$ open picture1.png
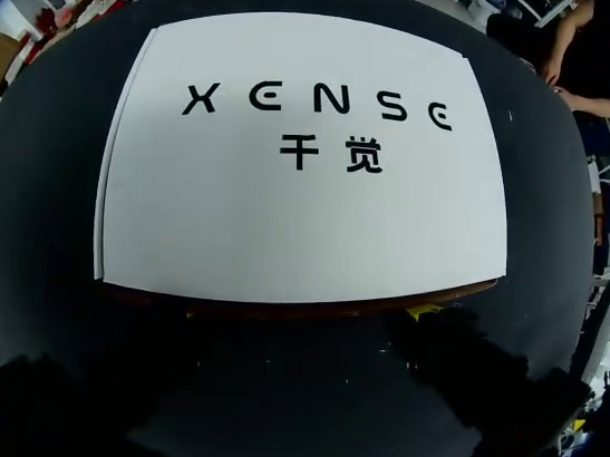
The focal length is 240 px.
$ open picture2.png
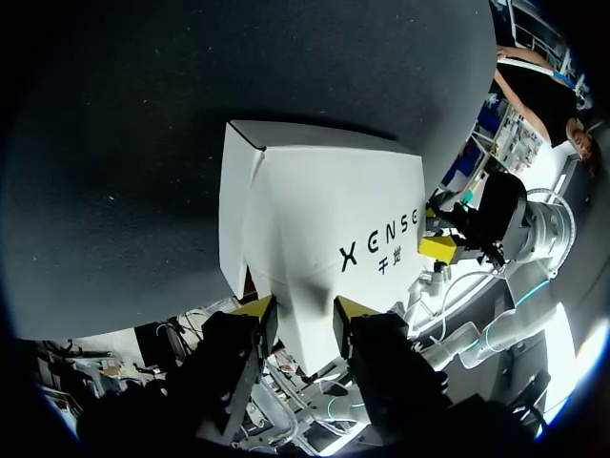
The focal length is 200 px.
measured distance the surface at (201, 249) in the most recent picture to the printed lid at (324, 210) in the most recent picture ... 114mm.
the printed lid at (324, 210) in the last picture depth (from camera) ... 108mm.
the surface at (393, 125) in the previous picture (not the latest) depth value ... 81mm.
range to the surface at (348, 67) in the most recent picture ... 110mm.
